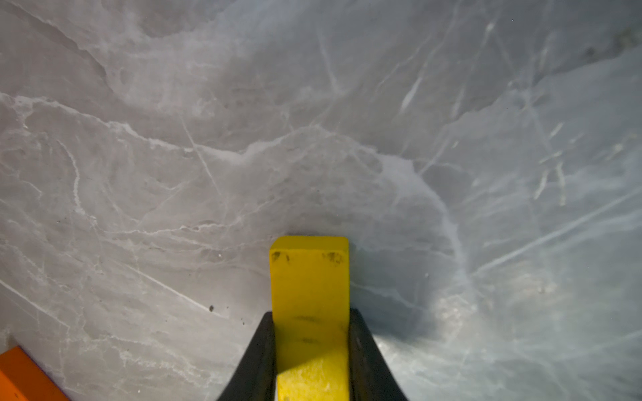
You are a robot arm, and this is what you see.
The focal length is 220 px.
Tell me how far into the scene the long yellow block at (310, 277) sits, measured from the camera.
Approximately 8.2 cm
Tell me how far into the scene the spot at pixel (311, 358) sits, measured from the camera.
Approximately 8.6 cm
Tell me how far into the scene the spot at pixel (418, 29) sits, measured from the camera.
Approximately 7.6 cm
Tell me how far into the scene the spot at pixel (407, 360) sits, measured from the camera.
Approximately 9.4 cm
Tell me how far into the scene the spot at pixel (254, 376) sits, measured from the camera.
Approximately 6.3 cm
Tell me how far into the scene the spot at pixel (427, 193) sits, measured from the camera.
Approximately 8.2 cm
